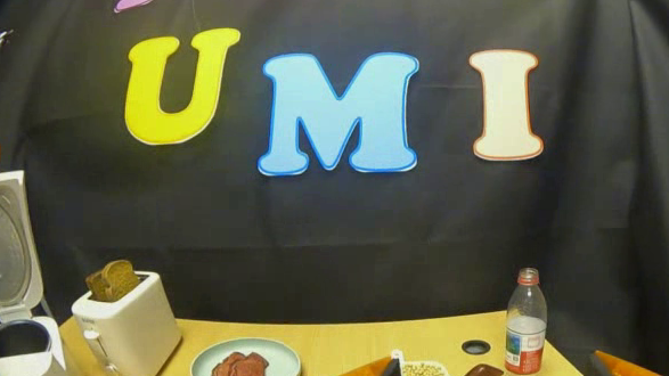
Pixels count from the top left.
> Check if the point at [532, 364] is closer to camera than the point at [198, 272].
Yes.
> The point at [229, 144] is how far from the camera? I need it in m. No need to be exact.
0.81
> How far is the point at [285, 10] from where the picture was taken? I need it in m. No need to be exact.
0.80
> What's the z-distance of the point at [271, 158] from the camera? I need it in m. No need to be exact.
0.80
